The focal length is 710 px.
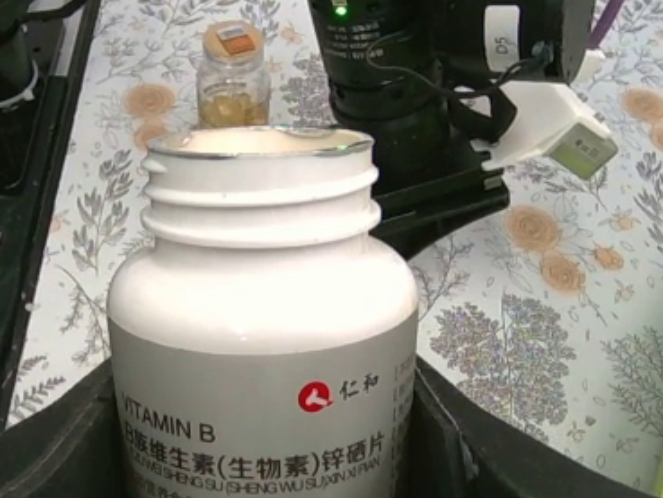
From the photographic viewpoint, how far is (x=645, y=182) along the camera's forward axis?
1.807 ft

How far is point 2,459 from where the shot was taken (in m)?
0.085

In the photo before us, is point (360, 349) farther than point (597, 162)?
No

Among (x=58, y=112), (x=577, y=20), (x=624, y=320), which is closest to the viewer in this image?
(x=577, y=20)

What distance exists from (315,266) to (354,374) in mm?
16

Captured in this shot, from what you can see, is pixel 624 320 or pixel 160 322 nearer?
pixel 160 322

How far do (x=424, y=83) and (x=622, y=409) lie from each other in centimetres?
23.8

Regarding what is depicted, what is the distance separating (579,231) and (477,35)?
26.1 centimetres

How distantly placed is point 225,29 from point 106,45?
0.574 feet

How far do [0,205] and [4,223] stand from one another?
0.016 m

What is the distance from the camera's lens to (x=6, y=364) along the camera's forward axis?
15.99 inches

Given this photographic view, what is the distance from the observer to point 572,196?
53.4cm

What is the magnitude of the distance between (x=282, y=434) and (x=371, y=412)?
0.014m

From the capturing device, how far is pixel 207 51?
452mm

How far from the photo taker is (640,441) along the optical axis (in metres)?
0.421

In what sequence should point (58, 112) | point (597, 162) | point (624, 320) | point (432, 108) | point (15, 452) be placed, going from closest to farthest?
point (15, 452) < point (432, 108) < point (597, 162) < point (624, 320) < point (58, 112)

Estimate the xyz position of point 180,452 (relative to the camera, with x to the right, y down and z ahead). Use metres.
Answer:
(-0.022, 0.029, 0.098)

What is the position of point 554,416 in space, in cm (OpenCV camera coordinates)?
(13.1, 9.9, 42.4)

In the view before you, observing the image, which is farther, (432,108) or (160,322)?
(432,108)

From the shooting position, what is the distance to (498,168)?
373 millimetres

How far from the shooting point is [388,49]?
0.319 m

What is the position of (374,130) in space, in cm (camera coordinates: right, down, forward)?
(2.0, -5.8, 35.0)

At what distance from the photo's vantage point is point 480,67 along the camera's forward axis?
0.985 ft
